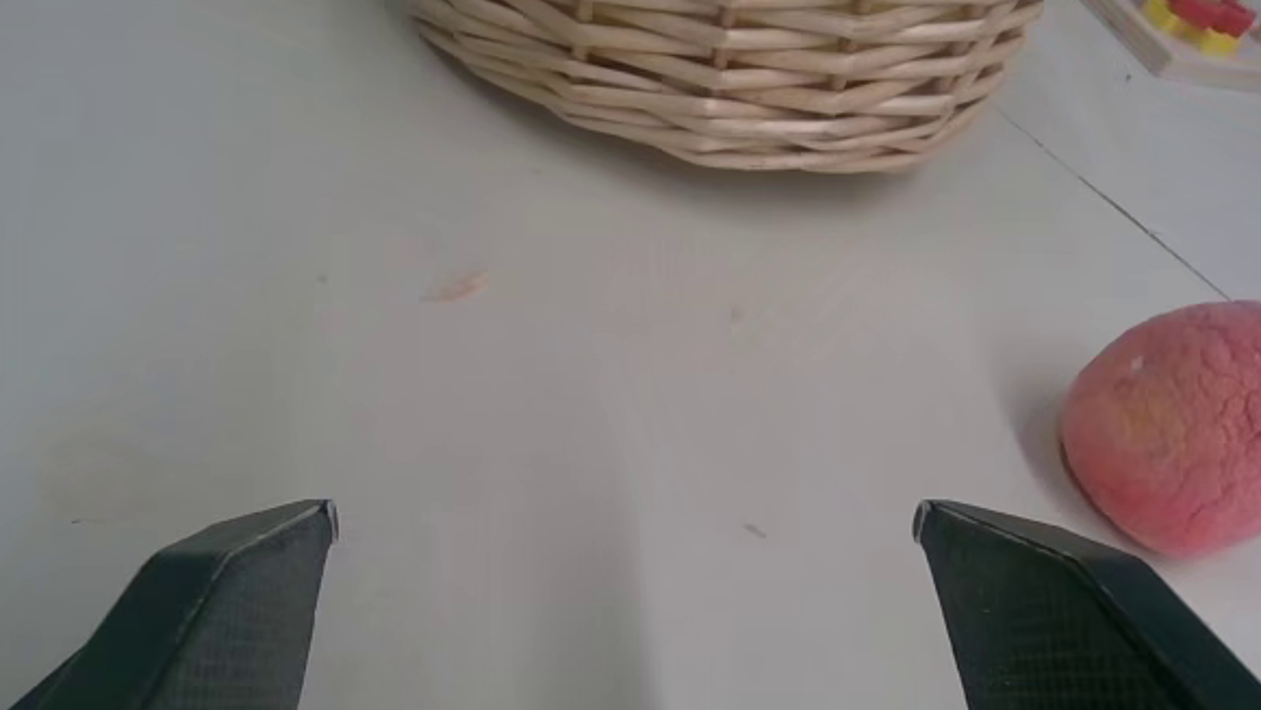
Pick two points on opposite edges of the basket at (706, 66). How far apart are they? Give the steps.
Physical size ≈ 15.4 cm
Opposite edges: (463, 66), (1005, 66)
Size in the image = 1005 − 463 = 542 px
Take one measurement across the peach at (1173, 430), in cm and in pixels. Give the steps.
Physical size ≈ 5.9 cm
Opposite edges: (1173, 311), (1173, 559)
Size in the image = 559 − 311 = 248 px
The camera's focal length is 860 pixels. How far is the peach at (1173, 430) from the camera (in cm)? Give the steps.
Depth = focal length × physical size ÷ size in the image = 860 × 5.9 ÷ 248 = 20.5 cm
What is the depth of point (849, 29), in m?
0.203
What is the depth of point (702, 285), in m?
0.236
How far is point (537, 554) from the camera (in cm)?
17.3
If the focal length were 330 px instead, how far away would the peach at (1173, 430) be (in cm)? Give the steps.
Depth = focal length × physical size ÷ size in the image = 330 × 5.9 ÷ 248 = 7.9 cm
